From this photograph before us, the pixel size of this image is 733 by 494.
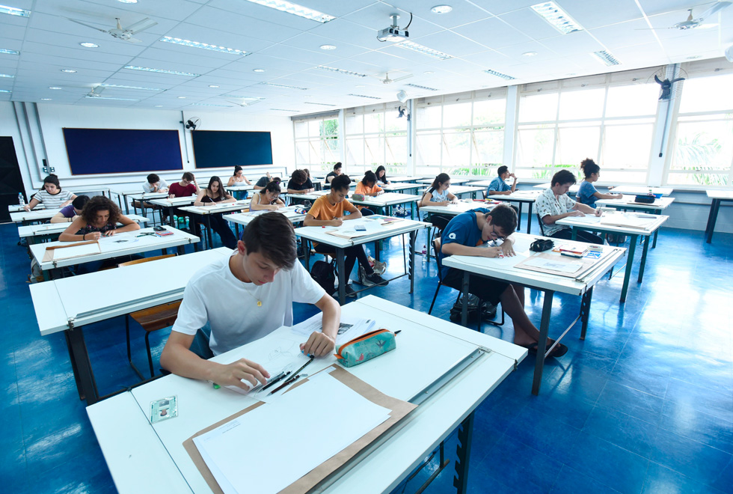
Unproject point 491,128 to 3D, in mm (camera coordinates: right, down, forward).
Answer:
(3343, -3163, 9383)

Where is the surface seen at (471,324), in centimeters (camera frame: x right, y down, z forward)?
(91, 67, 305)

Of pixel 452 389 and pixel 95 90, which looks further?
pixel 95 90

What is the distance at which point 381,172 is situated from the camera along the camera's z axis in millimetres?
8602

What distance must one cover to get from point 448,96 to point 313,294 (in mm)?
9917

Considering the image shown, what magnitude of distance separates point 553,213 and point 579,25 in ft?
8.14

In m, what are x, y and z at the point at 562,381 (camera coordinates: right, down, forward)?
(1.30, 0.89, 2.33)

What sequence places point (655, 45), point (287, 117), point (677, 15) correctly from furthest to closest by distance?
1. point (287, 117)
2. point (655, 45)
3. point (677, 15)

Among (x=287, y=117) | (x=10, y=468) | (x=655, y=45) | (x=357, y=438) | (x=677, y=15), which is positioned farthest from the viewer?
(x=287, y=117)

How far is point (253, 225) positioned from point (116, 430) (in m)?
0.68

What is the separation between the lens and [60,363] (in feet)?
8.71

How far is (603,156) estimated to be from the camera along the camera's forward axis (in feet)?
25.9

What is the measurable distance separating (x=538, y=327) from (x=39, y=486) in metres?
3.33

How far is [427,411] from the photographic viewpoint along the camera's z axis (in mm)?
946

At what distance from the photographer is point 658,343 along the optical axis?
2754mm

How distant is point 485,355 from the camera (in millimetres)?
1222

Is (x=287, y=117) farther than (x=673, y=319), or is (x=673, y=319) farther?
(x=287, y=117)

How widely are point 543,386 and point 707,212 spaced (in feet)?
22.8

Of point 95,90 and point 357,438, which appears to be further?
point 95,90

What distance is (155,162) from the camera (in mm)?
11234

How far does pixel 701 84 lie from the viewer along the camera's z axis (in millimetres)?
6559

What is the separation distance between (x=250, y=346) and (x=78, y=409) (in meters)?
1.74

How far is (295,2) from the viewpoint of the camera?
135 inches
